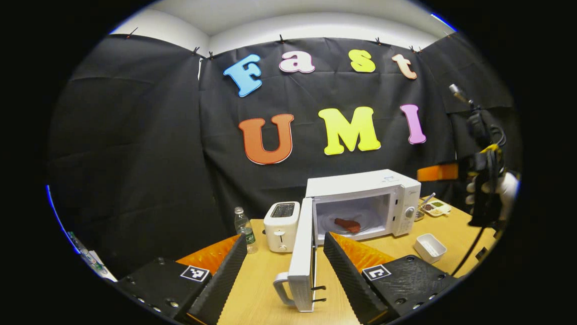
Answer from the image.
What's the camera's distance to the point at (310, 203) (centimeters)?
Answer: ~42.4 cm
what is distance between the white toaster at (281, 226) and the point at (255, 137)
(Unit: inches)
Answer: ~22.2 in
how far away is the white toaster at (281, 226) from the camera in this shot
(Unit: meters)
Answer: ~0.475 m
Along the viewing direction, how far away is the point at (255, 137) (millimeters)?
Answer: ~853 mm
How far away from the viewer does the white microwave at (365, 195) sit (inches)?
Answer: ~17.5 in
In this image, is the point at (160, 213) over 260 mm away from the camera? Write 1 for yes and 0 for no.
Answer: 1
